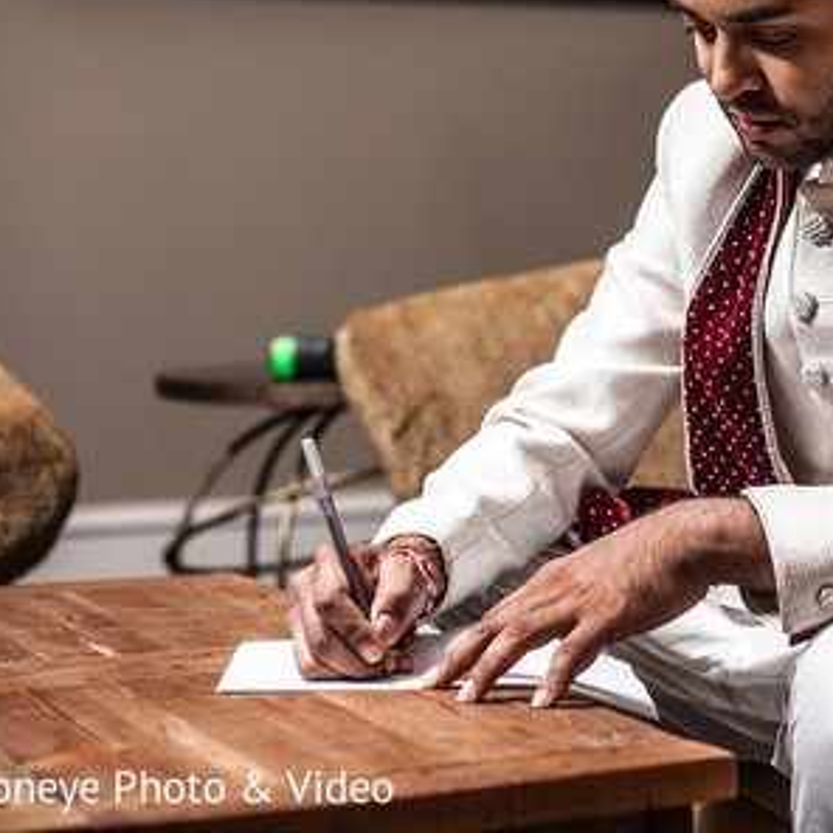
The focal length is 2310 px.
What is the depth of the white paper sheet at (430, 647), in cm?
162.0
